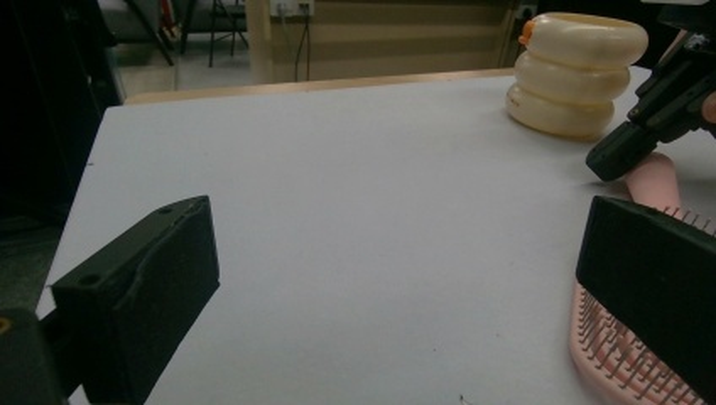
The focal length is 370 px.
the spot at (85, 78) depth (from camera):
1.166 m
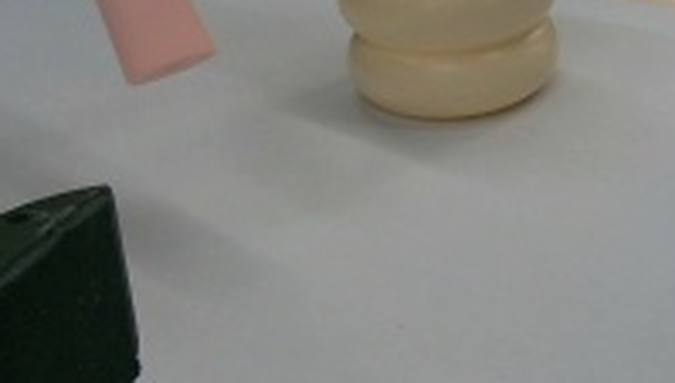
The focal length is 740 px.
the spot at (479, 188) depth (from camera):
0.286 m
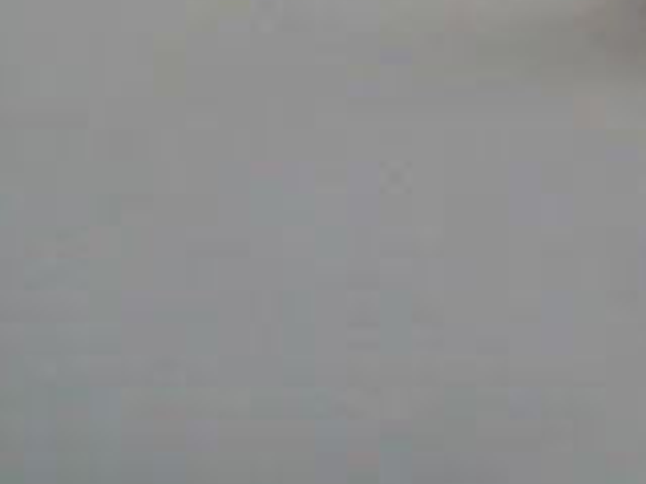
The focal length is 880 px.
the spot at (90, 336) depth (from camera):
0.195 m
